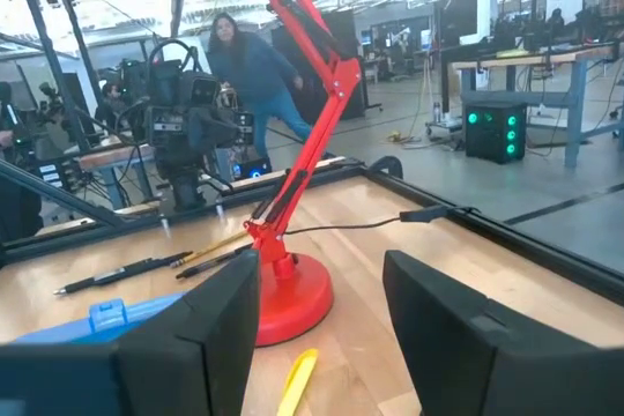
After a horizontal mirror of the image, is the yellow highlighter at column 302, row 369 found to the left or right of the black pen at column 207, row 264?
left
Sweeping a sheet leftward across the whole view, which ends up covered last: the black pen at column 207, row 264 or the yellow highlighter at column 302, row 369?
the black pen
